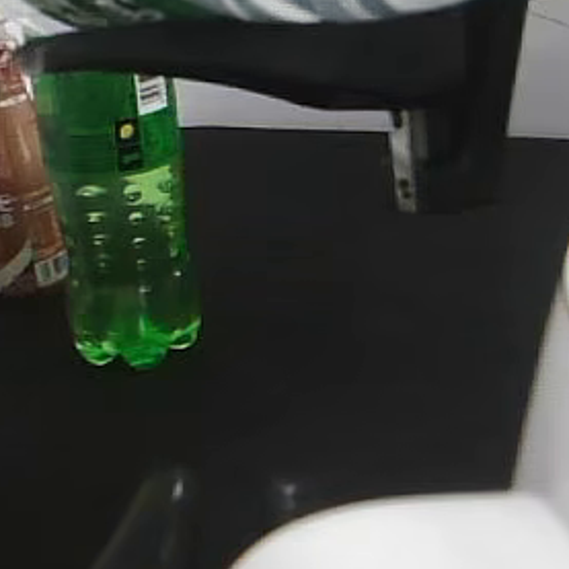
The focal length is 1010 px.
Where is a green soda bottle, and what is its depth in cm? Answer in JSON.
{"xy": [111, 134], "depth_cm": 37.0}
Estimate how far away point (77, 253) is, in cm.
39.6
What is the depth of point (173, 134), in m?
0.390
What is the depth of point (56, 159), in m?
0.379
